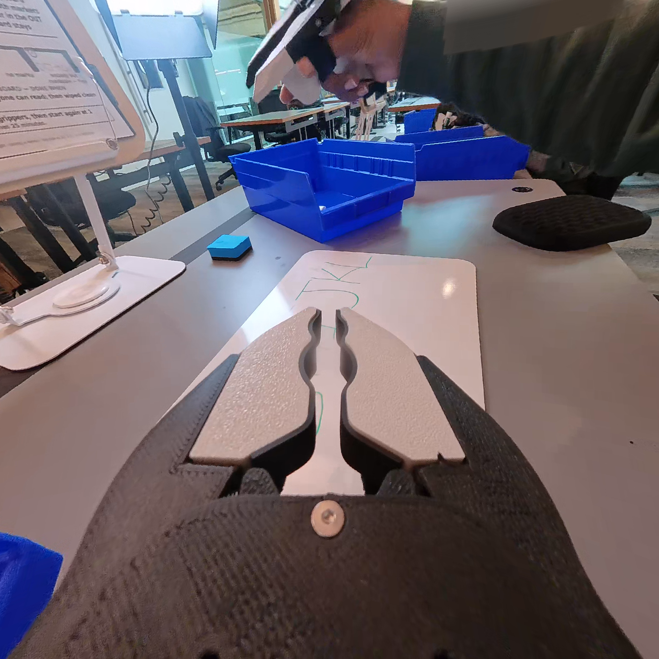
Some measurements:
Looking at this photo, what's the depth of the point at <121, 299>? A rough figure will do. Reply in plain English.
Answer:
The depth is 36 cm.
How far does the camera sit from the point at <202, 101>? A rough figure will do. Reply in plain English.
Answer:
Looks like 345 cm.
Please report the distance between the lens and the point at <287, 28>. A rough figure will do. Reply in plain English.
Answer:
I'd estimate 30 cm.
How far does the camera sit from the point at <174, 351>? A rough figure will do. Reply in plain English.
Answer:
Roughly 28 cm.
